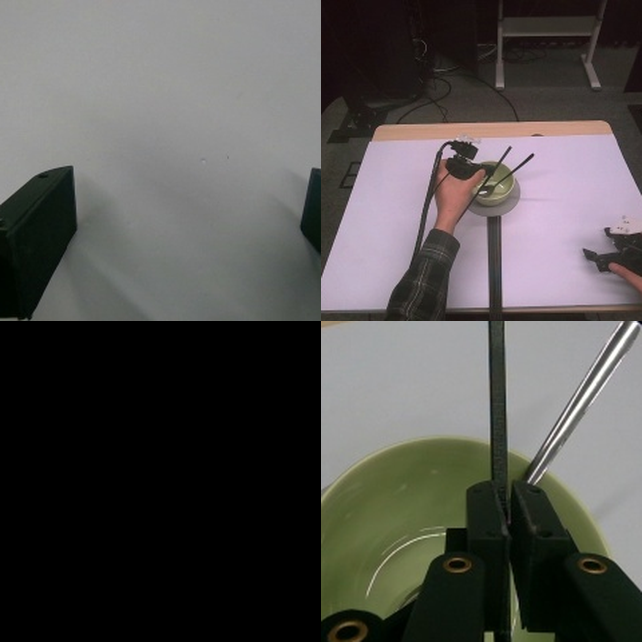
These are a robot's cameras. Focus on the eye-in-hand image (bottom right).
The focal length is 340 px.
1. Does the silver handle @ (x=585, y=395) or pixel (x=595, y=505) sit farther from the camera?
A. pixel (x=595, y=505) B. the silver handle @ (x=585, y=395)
A. pixel (x=595, y=505)
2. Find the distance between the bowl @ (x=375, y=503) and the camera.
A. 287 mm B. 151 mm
B. 151 mm
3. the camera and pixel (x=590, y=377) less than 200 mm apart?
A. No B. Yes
B. Yes
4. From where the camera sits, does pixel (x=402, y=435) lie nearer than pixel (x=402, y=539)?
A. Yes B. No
B. No
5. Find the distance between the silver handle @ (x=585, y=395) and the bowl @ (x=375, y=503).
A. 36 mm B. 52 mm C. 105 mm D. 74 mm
C. 105 mm
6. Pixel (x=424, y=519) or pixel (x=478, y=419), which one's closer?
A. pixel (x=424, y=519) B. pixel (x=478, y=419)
A. pixel (x=424, y=519)
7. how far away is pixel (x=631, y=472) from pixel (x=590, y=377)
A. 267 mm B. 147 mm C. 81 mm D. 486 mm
B. 147 mm
